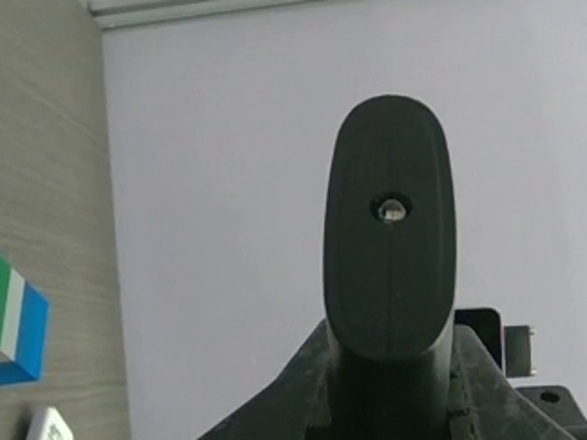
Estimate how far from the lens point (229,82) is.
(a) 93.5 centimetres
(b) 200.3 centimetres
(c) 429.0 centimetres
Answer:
(a)
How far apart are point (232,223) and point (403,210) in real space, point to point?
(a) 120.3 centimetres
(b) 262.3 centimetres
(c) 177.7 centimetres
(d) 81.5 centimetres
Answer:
(d)
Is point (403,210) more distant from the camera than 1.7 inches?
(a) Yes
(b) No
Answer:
(a)
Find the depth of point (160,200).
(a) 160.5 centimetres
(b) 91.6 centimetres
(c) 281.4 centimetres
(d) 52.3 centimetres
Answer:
(b)
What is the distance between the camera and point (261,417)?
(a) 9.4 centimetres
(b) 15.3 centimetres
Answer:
(a)
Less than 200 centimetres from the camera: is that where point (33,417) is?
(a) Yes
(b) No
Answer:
(a)
